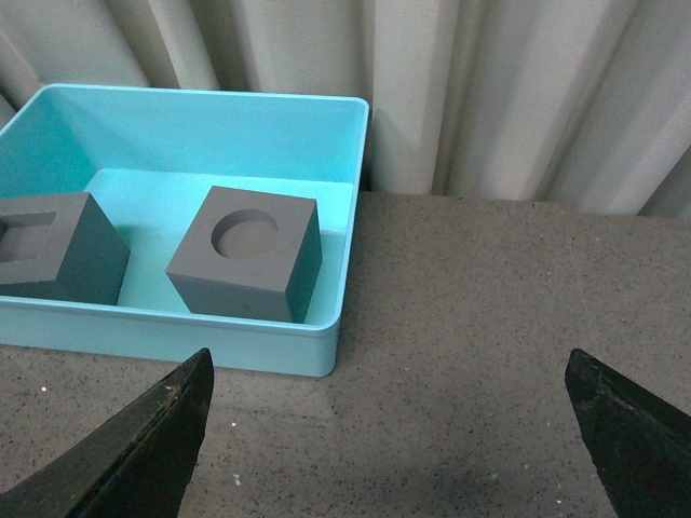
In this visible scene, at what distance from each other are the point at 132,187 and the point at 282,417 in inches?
12.24

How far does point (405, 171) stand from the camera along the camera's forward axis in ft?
1.442

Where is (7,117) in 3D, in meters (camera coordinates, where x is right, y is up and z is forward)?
(-0.353, 0.153, 0.443)

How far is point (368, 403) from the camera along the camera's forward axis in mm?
325

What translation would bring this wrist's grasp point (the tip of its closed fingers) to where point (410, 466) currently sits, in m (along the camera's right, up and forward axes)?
(0.037, -0.119, 0.198)

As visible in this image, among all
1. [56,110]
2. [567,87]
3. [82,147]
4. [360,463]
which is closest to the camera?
[360,463]

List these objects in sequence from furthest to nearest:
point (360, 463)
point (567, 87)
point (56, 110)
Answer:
point (56, 110) → point (567, 87) → point (360, 463)

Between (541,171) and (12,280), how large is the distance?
459mm

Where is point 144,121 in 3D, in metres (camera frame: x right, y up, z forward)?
(-0.204, 0.145, 0.432)

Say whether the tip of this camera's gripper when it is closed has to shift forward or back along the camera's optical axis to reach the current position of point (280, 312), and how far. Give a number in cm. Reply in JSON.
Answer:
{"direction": "forward", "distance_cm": 21.0}

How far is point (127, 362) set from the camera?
348 mm

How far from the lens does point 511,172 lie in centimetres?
43.3

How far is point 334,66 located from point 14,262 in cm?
30.1

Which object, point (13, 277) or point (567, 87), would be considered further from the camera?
point (567, 87)

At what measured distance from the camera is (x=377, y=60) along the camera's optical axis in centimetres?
36.7

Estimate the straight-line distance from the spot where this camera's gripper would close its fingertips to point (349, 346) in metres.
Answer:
0.257

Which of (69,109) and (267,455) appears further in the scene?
(69,109)

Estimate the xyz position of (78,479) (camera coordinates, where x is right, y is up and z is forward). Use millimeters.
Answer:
(-39, -31, 61)

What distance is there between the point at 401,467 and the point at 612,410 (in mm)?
242

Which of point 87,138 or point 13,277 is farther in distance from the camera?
point 87,138

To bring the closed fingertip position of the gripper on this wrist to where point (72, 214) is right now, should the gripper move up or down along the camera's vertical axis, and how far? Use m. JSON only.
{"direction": "up", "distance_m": 0.062}

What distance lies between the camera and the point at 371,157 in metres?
0.442

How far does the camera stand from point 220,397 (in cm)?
33.0

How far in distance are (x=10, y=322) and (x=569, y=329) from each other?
431 millimetres

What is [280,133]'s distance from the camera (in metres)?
0.424

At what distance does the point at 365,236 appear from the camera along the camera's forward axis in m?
0.423

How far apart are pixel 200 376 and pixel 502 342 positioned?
309 mm
